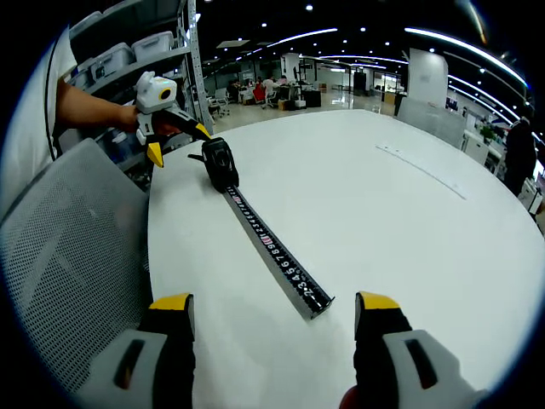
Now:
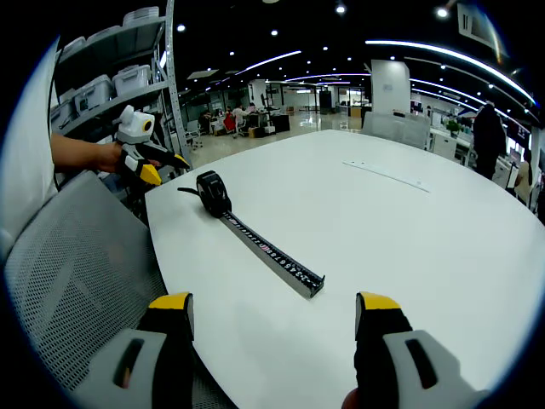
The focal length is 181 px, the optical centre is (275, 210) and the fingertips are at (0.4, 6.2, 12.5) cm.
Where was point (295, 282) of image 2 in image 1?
[295, 296]
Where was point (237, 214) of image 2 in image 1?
[242, 190]
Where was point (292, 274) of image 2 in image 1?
[293, 285]
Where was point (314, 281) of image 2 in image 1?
[320, 300]
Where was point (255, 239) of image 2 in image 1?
[258, 226]
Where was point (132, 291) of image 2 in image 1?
[117, 267]
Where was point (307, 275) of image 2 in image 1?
[313, 289]
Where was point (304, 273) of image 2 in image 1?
[309, 286]
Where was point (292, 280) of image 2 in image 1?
[291, 293]
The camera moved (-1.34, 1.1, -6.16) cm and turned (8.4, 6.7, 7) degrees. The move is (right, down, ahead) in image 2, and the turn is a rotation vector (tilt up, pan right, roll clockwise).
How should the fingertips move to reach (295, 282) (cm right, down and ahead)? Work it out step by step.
Same point in image 1: (295, 296)
Lens distortion: small
Corrected for the turn = (295, 296) rotated by (-8.4, -6.7, -7) degrees = (287, 328)
Disparity in y = 328 - 282 = 46 px
Pixels from centre = 328 - 210 = 118 px
Depth = (focal length × move down - pixels from centre × move ahead) / disparity = (181 × 1.1 - 118 × (-6.16)) / 46 = (199.1 - (-726.88)) / 46 = 925.98 / 46 = 20.1 cm
Right of the camera ≈ 2.4 cm
Down from the camera ≈ 8.5 cm
Offset = (right, down, depth) - fingertips = (2.4, 8.5, 20.1) - (0.4, 6.2, 12.5) = (2.0, 2.3, 7.6) cm
Between the fingers? no
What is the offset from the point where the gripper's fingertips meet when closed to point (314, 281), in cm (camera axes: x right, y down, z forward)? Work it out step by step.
Same point in image 1: (320, 300)
Lens distortion: large, but it has little effect on this depth
Corrected for the turn = (320, 300) rotated by (-8.4, -6.7, -7) degrees = (314, 327)
Disparity in y = 327 - 281 = 46 px
Pixels from centre = 327 - 210 = 117 px
Depth = (focal length × move down - pixels from centre × move ahead) / disparity = (181 × 1.1 - 117 × (-6.16)) / 46 = (199.1 - (-720.72)) / 46 = 919.82 / 46 = 20.0 cm
Right of the camera ≈ 4.6 cm
Down from the camera ≈ 8.5 cm
Offset = (right, down, depth) - fingertips = (4.6, 8.5, 20.0) - (0.4, 6.2, 12.5) = (4.2, 2.3, 7.5) cm
Between the fingers? no
